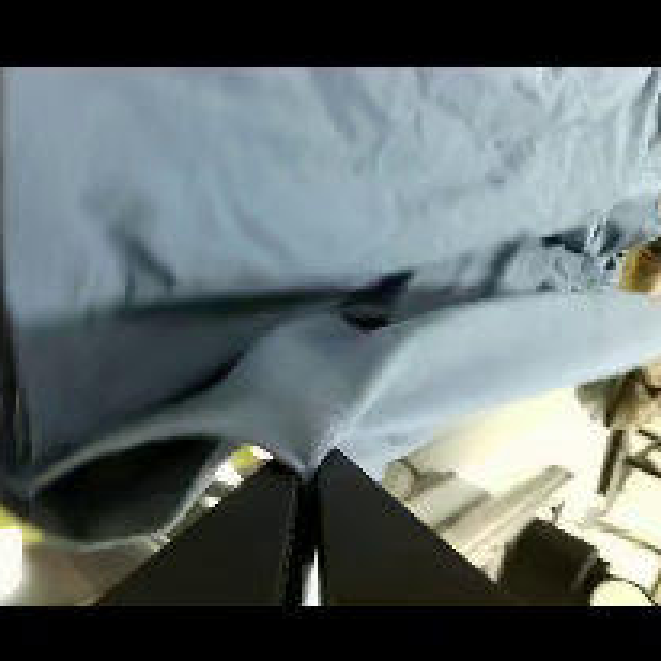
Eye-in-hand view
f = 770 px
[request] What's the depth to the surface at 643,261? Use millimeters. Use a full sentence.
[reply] In camera coordinates, the surface at 643,261 has a depth of 814 mm.
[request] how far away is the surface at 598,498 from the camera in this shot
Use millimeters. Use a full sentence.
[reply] Measured from the camera, the surface at 598,498 is 1174 mm away.
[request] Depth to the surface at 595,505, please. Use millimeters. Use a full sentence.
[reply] The scene depth at the surface at 595,505 is 1172 mm.
